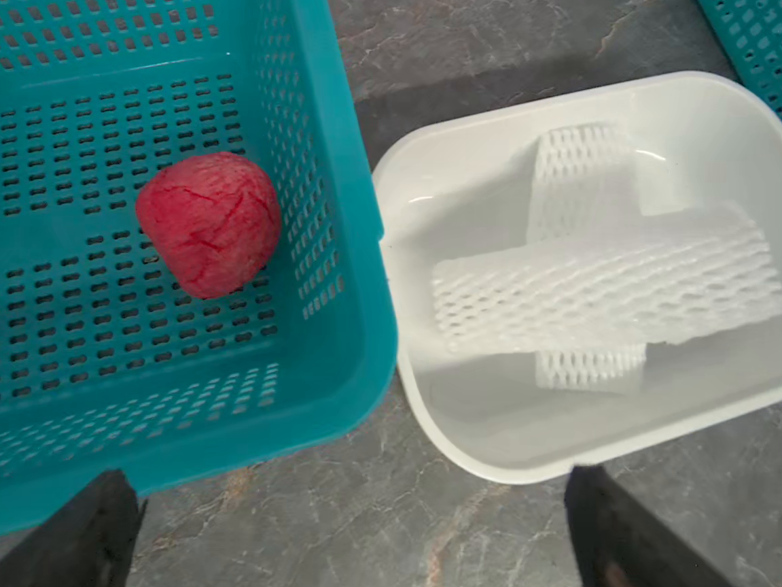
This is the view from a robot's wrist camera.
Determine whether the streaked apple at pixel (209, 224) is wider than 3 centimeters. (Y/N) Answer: Y
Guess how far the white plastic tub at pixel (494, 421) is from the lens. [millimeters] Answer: 263 millimeters
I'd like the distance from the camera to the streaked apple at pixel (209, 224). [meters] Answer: 0.217 meters
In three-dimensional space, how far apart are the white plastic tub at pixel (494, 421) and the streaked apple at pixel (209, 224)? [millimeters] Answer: 189 millimeters
